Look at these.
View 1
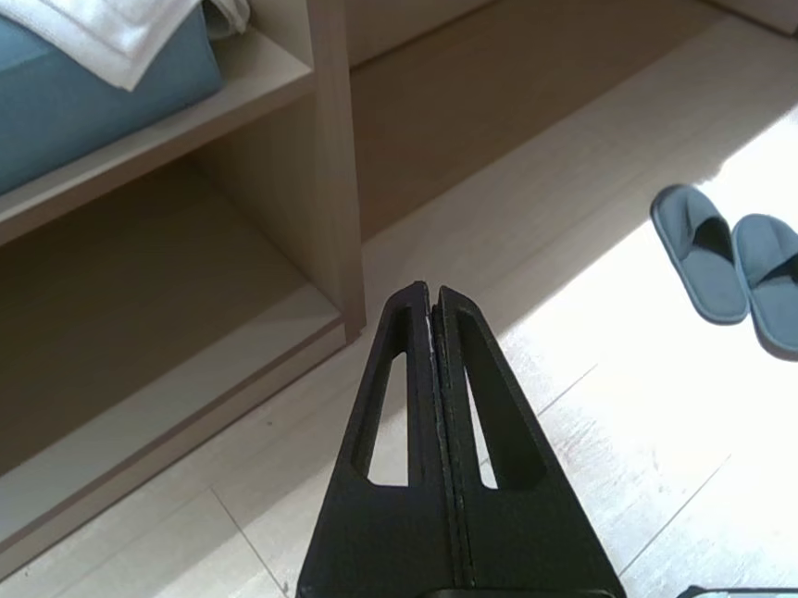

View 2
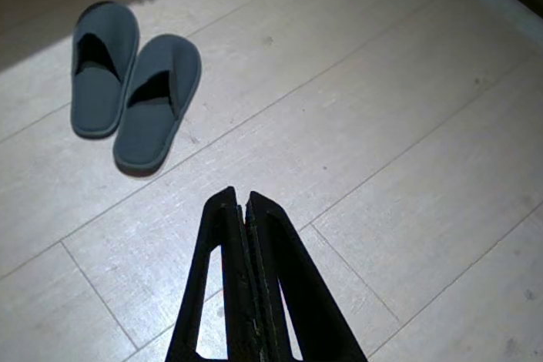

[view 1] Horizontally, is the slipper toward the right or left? right
